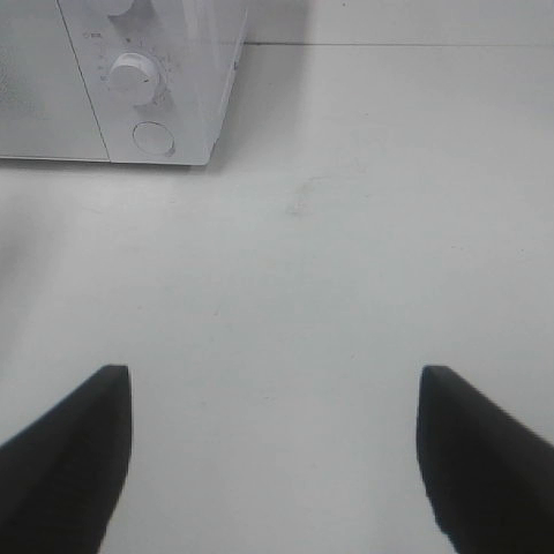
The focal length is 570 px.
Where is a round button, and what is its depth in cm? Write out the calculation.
Location: (154, 139)
Edge pixels: (134, 139), (173, 139)
Span in pixels = 173 - 134 = 39 px
Physical span ~ 3.5 cm
Depth = focal length * physical span / span in pixels = 570 * 3.5 / 39 = 51.2 cm
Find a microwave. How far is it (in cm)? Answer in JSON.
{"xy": [122, 81], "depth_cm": 44.9}
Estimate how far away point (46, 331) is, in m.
0.427
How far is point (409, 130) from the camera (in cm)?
57.5
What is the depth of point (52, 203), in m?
0.523
